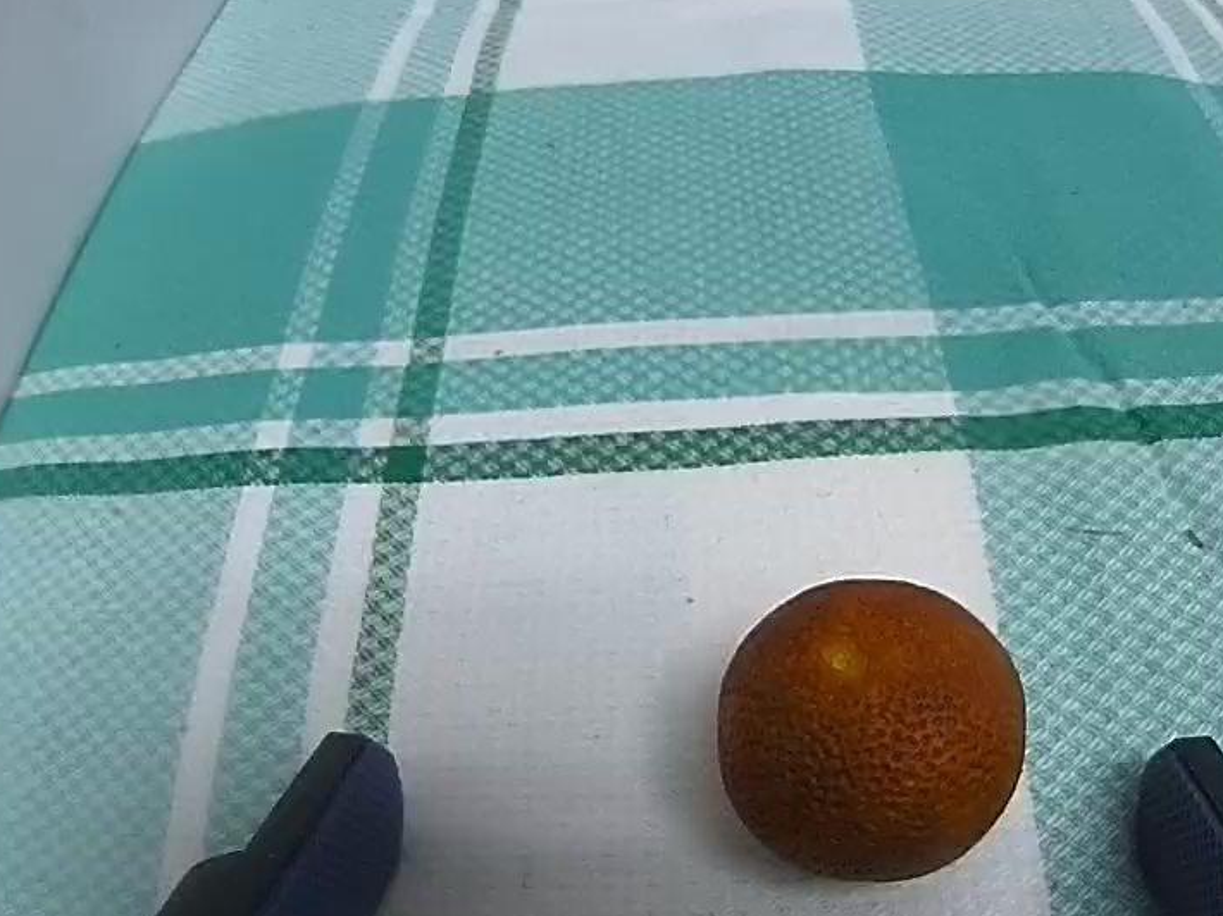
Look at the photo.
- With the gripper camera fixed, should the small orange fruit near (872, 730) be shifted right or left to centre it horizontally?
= left
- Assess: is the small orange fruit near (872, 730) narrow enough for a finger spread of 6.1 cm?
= Yes.
